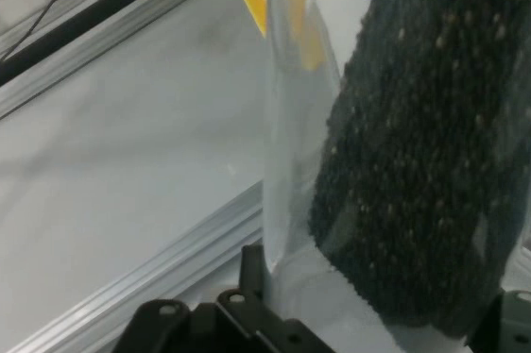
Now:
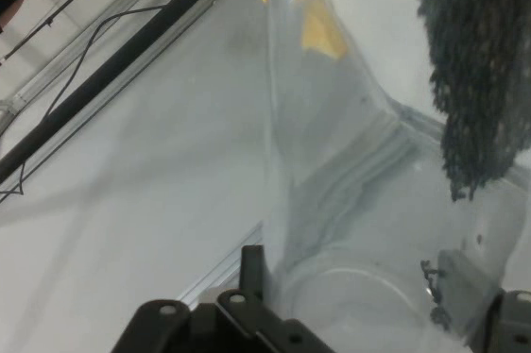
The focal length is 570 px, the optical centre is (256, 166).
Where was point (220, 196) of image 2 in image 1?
[167, 189]
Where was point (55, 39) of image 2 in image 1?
[19, 6]
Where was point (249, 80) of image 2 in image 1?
[214, 77]
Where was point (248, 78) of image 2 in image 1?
[214, 75]
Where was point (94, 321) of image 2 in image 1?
[12, 300]
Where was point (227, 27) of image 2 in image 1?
[199, 22]
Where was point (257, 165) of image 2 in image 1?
[209, 162]
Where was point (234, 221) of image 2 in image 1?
[177, 215]
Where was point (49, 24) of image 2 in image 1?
out of view
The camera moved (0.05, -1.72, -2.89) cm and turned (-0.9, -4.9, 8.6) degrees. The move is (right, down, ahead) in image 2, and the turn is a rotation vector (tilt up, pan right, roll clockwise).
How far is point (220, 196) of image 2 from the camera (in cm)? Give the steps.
Match in image 1: (167, 189)
Lens distortion: small
Corrected for the turn = (167, 189) rotated by (0.9, 4.9, -8.6) degrees = (220, 189)
Parallax in y = 189 − 196 = -7 px, too small to triangulate
Depth ≈ 129.2 cm
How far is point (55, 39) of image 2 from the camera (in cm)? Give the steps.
Match in image 1: (19, 6)
Lens distortion: small
Corrected for the turn = (19, 6) rotated by (0.9, 4.9, -8.6) degrees = (52, 34)
Parallax in y = 34 − 39 = -5 px, too small to triangulate
Depth ≈ 379.5 cm
